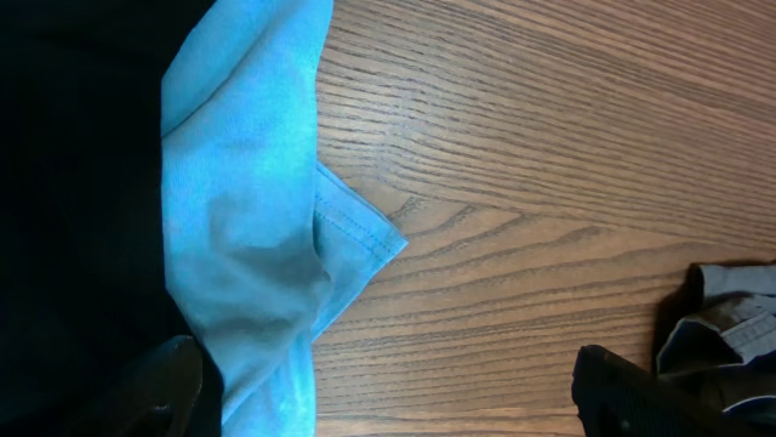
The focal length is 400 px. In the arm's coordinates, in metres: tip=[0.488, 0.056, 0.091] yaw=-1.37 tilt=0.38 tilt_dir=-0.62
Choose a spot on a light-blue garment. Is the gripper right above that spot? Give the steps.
Light-blue garment: at (279, 242)
Going straight down, the gripper lands at: (331, 255)
Offset right in the image ≈ -0.023 m
Offset up in the image ≈ 0.010 m
Image right, in the arm's axes = (cos(yaw), sin(yaw)) = (cos(-1.37), sin(-1.37)) = (0.199, -0.980)
Image up, in the arm's axes = (-sin(yaw), cos(yaw)) = (0.980, 0.199)
Move = offset right × image right + offset up × image up = -0.023 × (0.199, -0.980) + 0.010 × (0.980, 0.199) = (0.005, 0.025) m
Target = tip + move = (0.488, 0.056) + (0.005, 0.025) = (0.493, 0.081) m
Distance to move = √(0.005² + 0.025²) = 0.025 m
Lined up (within 0.02 m)? 0.025 ≥ 0.02, so no
